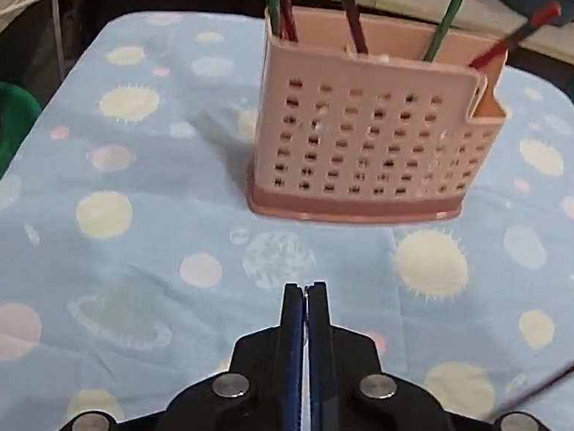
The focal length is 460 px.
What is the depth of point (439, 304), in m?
0.319
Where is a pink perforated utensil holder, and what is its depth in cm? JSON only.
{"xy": [376, 140], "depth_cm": 30.7}
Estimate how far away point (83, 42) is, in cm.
78.0
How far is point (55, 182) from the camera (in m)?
0.334
